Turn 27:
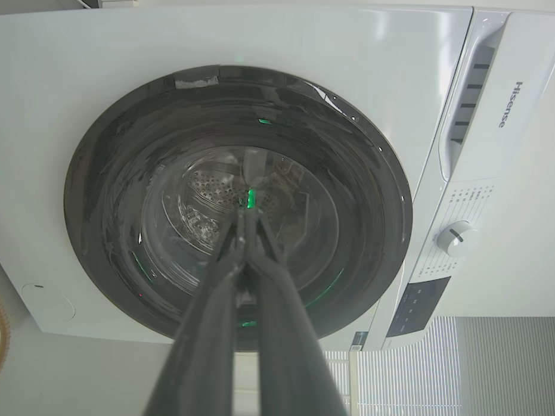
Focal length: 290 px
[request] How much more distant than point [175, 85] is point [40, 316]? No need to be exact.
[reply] 0.27 m
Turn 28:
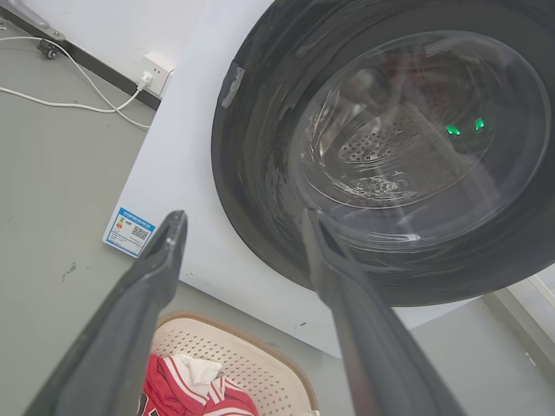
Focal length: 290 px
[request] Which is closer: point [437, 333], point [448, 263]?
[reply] point [448, 263]
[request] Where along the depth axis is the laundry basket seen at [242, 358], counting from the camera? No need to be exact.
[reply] 0.50 m
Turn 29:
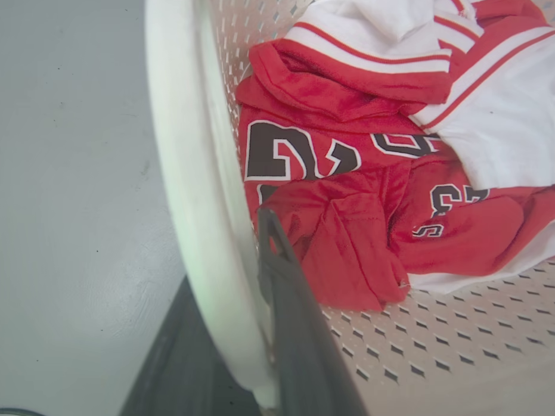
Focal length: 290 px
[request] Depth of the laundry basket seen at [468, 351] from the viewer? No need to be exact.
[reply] 0.18 m
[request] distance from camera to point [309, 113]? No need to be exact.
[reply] 0.22 m
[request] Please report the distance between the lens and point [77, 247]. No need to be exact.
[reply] 0.25 m
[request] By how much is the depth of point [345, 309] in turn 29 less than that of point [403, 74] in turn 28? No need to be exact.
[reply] 0.14 m
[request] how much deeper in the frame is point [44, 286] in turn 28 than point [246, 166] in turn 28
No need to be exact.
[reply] 0.08 m
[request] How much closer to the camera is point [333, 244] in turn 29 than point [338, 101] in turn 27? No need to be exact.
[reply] 0.10 m
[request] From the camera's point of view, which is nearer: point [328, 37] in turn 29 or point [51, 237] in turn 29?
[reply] point [328, 37] in turn 29
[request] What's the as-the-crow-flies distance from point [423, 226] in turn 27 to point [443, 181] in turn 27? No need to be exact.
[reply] 0.08 m
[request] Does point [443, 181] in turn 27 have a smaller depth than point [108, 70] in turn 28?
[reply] yes
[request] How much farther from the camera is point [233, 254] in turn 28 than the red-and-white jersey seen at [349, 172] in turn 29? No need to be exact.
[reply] 0.29 m
